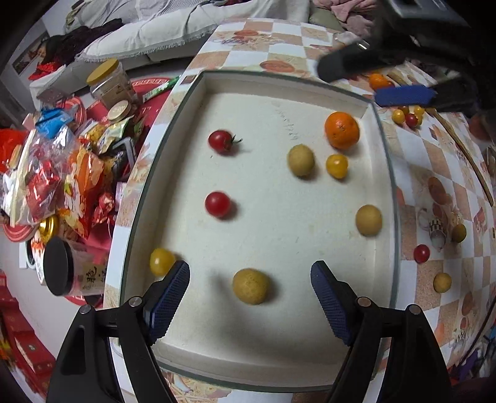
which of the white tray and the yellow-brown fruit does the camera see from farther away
That would be the white tray.
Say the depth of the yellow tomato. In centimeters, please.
It's 13.0 cm away.
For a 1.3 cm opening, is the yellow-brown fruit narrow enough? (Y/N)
N.
